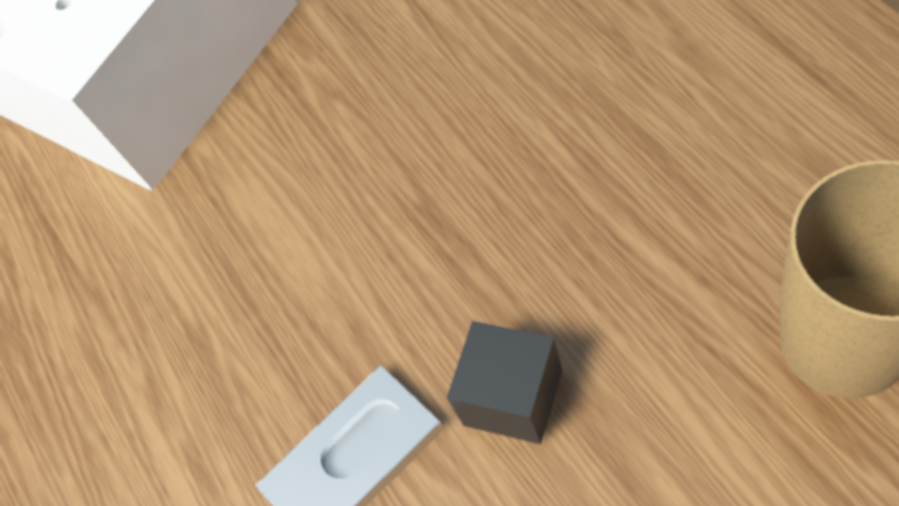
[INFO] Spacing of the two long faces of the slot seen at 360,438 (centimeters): 1.9 cm
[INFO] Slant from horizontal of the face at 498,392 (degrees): 0°
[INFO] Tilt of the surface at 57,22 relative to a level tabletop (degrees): 0°
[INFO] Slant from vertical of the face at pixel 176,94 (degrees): 0°
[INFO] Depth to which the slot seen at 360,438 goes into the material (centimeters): 0.6 cm
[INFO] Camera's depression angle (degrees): 58°
